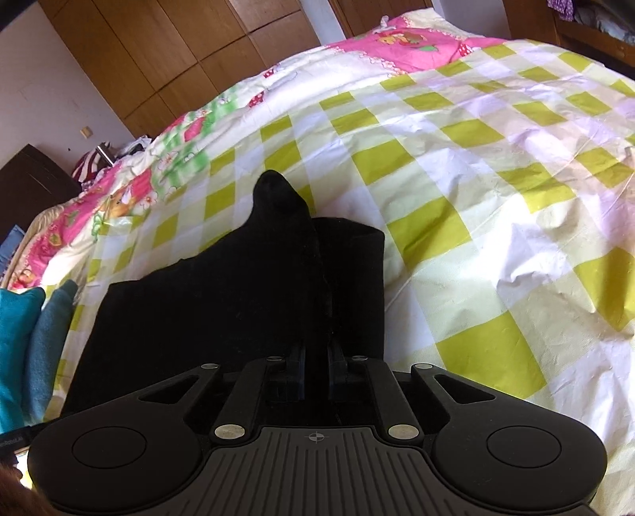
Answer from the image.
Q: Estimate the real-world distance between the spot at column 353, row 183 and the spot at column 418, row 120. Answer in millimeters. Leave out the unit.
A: 131
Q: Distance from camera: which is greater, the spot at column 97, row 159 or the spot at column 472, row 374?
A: spot at column 97, row 159
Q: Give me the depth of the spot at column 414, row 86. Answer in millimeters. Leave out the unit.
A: 371
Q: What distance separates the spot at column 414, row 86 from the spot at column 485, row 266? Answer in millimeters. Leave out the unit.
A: 347
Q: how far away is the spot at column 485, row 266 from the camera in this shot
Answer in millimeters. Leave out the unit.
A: 173
